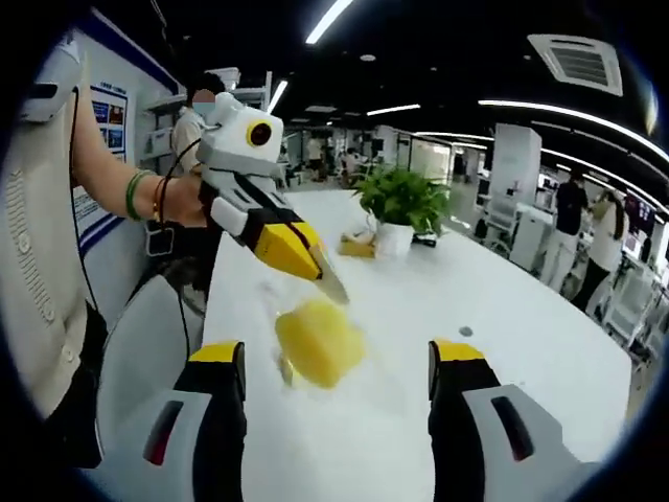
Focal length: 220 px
The straight-line distance between the yellow block at 320,340 and point 195,197 is 175 mm.
Of point 430,333 and the yellow block at 320,340, the one with the larger depth is point 430,333.
The extra depth of point 303,166 over point 195,197 is 5687 mm.
Point 233,318 lies at roughly 481 mm from the camera.
The camera sees point 521,252 at a depth of 2174 mm.
